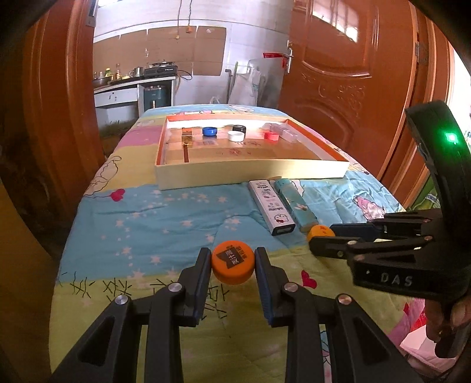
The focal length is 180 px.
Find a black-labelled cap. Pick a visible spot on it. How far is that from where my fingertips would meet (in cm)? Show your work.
Where the fingertips would meet: pixel (233, 253), depth ≈ 13.1 cm
Black-labelled cap: pixel (232, 261), depth ≈ 11.3 cm
Ahead = object depth - fingertip depth = 11.3 - 13.1 = -1.8 cm
Right of the fingertips ≈ 0.0 cm
Down from the fingertips ≈ 0.1 cm
Distance = √(ahead² + right² + down²) = √((-1.8)² + 0.0² + 0.1²) = 1.8 cm
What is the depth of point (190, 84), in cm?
166.4
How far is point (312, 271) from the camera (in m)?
0.144
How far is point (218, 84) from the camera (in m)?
1.758
